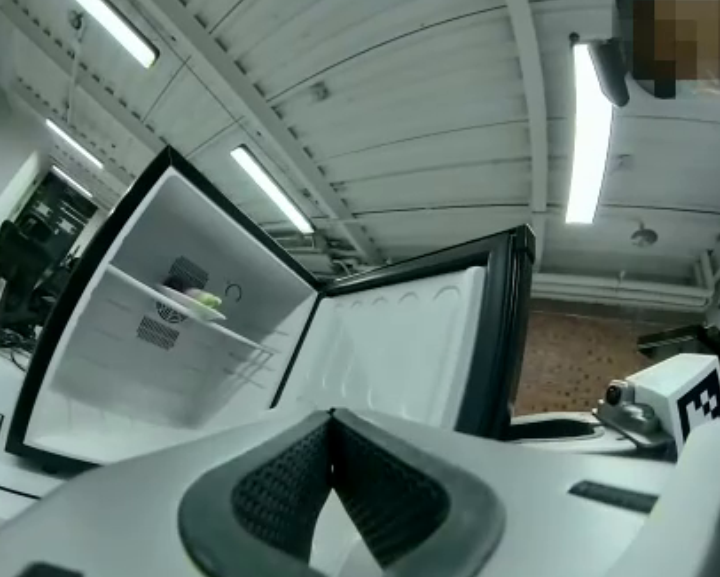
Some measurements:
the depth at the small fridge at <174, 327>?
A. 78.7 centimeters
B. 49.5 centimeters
B.

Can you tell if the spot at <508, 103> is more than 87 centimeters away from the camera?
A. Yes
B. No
A.

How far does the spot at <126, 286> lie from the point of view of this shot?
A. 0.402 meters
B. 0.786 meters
A.

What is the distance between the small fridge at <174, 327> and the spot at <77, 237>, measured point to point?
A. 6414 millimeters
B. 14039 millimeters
A.

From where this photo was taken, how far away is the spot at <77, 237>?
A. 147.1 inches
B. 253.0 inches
A.

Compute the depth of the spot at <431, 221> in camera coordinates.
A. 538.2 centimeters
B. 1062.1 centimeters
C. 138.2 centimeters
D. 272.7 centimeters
D.

